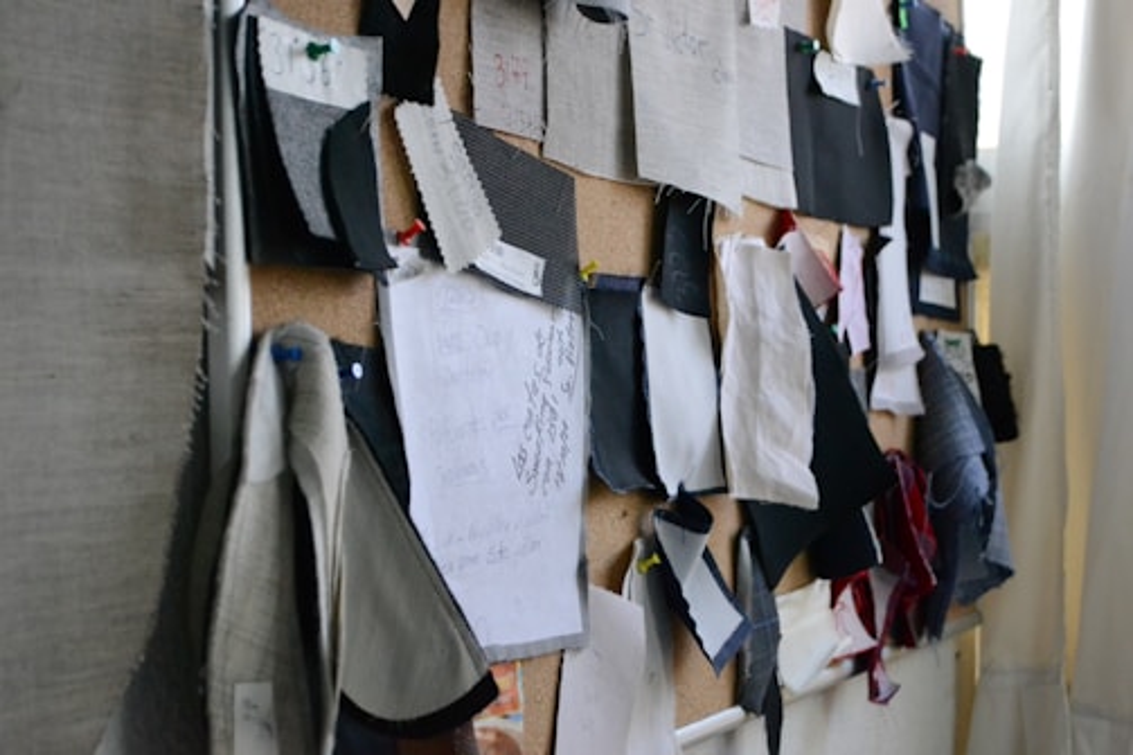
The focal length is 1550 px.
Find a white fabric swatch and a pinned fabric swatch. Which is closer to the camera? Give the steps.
White fabric swatch: pixel (766, 379), depth ≈ 108.1 cm
Pinned fabric swatch: pixel (399, 620), depth ≈ 79.9 cm
Compare the depths: 79.9 < 108.1
Answer: pinned fabric swatch
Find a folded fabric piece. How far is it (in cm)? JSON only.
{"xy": [830, 463], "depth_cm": 111.5}
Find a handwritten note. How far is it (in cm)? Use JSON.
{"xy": [492, 449], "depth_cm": 89.7}
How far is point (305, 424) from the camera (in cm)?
77.0
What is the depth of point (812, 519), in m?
1.11
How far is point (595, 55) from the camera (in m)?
0.96
